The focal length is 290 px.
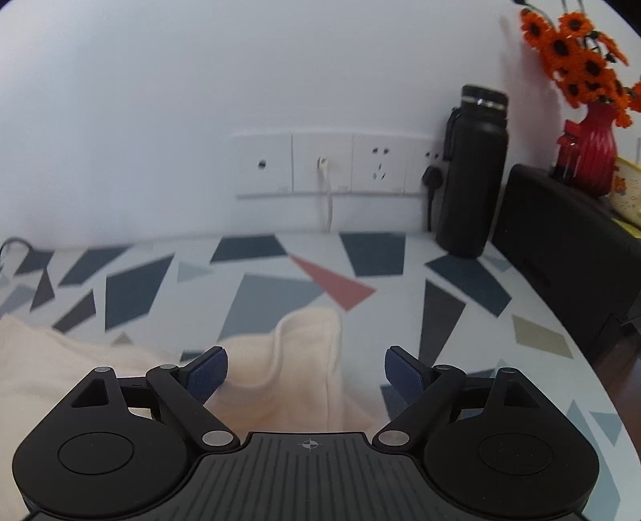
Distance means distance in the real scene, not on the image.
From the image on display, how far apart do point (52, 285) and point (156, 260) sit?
0.644 ft

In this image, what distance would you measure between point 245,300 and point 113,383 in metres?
0.260

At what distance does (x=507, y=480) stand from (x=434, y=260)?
38.7 centimetres

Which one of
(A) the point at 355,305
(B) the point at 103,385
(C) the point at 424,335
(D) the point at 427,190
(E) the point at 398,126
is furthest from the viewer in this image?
(D) the point at 427,190

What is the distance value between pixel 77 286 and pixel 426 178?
546mm

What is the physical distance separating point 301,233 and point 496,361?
325 millimetres

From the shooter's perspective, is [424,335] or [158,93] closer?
[424,335]

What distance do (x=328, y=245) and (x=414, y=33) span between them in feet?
1.160

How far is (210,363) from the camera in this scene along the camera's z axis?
0.113 meters

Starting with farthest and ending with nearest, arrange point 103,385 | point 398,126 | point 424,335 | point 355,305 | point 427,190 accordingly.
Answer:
point 427,190
point 398,126
point 355,305
point 424,335
point 103,385

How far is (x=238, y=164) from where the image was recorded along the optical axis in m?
0.399

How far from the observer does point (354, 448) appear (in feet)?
0.179

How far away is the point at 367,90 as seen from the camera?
13.76 inches

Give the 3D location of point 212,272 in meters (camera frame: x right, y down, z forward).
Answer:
(-0.120, -0.010, 0.377)

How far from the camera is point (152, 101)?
1.099 ft

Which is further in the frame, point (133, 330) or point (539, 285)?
point (539, 285)

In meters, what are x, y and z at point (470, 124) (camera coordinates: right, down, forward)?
(0.210, -0.198, 0.303)

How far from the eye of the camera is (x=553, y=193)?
29.7 centimetres

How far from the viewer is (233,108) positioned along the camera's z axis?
355mm

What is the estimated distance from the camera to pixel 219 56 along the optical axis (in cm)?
31.1

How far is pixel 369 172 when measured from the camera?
1.357ft

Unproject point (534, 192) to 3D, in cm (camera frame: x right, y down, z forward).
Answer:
(33.6, -12.8, 33.3)
